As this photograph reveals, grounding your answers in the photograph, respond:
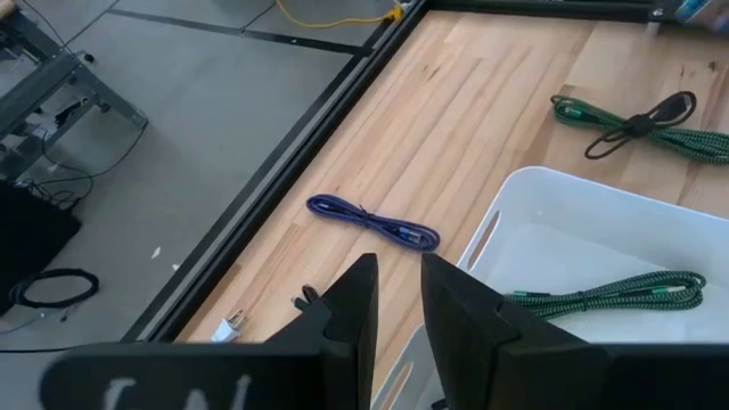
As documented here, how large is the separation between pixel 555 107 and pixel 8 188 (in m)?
2.420

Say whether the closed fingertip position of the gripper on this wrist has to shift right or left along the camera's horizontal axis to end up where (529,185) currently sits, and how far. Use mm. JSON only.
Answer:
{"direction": "right", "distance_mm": 124}

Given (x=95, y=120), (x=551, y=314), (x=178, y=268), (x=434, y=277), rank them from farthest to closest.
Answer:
(x=95, y=120)
(x=178, y=268)
(x=551, y=314)
(x=434, y=277)

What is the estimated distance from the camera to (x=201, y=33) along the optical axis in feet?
9.368

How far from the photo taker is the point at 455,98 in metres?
0.473

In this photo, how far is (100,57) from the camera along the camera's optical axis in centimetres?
325.1

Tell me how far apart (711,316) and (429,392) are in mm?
218

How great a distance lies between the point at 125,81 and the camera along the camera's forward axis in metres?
2.843

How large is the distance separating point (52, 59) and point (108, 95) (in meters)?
0.306

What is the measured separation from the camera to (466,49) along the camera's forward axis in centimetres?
51.3

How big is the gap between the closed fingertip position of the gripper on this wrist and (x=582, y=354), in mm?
72

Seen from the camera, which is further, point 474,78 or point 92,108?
point 92,108

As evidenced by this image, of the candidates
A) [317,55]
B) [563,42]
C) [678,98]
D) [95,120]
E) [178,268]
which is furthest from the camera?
[95,120]

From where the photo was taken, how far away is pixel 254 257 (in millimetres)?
447

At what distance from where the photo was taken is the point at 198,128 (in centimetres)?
219.9

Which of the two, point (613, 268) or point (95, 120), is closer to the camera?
point (613, 268)

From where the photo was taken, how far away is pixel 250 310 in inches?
16.18

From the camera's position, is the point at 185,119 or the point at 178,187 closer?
the point at 178,187

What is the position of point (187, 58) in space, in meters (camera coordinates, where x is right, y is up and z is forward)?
(-1.334, 1.107, 2.708)

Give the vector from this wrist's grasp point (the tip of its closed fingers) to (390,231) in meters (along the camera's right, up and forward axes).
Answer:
(0.014, -0.006, 0.281)

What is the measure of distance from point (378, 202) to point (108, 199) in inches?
89.36

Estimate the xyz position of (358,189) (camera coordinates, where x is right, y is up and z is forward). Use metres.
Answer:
(-0.011, 0.022, 0.448)

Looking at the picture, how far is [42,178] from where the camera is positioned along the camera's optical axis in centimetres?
239.7

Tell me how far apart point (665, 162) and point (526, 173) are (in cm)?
16.1

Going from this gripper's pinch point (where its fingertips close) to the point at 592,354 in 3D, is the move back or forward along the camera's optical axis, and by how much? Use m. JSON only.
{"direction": "back", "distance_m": 0.072}

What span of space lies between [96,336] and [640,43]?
6.803 ft

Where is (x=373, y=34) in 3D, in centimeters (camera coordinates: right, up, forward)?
(3.1, 99.6, 210.9)
